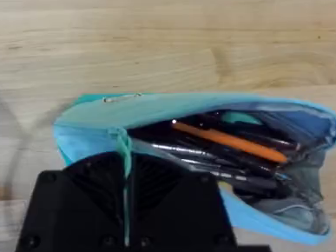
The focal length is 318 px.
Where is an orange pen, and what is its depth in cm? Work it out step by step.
Position in the image: (229, 142)
Edges: (176, 123), (286, 159)
Size in the image = sqrt((286 - 176)^2 + (159 - 123)^2) = 116 px
Physical size ≈ 10.3 cm
Depth = focal length * physical size / size in the image = 318 * 10.3 / 116 = 28.2 cm
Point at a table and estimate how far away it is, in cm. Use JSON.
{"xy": [101, 38], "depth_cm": 31.6}
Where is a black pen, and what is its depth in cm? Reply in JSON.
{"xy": [207, 155], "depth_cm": 26.9}
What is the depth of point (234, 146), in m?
0.268
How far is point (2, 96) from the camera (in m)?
0.305
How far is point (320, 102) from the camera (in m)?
0.329
